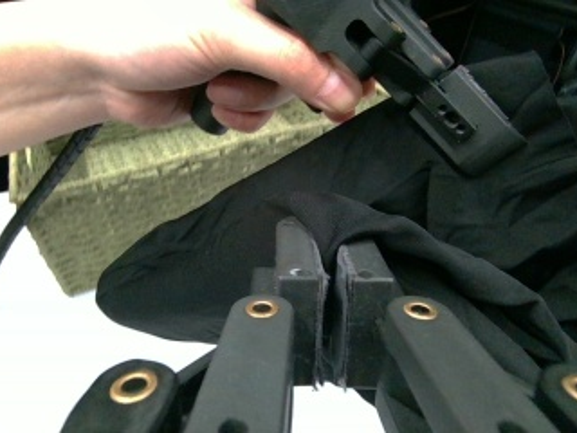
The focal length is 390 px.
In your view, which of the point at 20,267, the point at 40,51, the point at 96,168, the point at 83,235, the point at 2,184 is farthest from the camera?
the point at 2,184

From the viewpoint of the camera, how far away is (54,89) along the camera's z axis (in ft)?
0.578

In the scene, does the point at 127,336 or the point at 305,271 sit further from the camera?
the point at 127,336

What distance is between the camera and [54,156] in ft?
1.683

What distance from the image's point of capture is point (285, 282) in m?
0.078

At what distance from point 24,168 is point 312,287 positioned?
1.147 feet

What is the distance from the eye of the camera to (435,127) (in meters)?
0.151

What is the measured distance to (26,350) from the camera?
31.8 cm

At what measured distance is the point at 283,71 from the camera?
147mm

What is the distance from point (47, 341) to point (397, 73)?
0.343 m

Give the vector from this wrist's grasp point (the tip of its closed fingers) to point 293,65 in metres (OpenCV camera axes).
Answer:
(-0.004, -0.062, 0.032)

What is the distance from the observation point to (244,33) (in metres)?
0.146

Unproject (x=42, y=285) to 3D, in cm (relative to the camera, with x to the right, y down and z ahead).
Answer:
(-23.6, 6.6, 36.7)

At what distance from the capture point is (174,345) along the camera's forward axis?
12.89 inches

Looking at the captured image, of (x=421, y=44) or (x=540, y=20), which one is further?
(x=540, y=20)

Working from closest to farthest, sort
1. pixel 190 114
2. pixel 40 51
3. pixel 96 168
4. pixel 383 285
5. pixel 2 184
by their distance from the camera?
1. pixel 383 285
2. pixel 40 51
3. pixel 190 114
4. pixel 96 168
5. pixel 2 184

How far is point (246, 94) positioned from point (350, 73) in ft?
0.169

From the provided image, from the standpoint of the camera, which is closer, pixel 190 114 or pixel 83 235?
pixel 190 114

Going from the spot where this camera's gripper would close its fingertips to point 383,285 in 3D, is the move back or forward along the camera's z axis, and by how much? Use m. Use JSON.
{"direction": "back", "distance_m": 0.036}

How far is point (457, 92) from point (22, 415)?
347 millimetres

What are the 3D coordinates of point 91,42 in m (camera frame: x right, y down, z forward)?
(-0.083, -0.073, 0.161)

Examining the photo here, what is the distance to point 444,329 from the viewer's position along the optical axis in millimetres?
64

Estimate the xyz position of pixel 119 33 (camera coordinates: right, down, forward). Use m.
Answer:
(-0.070, -0.075, 0.159)

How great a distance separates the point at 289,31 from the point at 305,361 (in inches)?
4.63

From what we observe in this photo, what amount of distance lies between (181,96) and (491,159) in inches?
5.56

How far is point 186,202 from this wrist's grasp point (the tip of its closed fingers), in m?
0.268

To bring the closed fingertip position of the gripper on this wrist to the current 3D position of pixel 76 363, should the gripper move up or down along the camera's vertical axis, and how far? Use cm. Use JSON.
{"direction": "down", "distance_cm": 11.3}
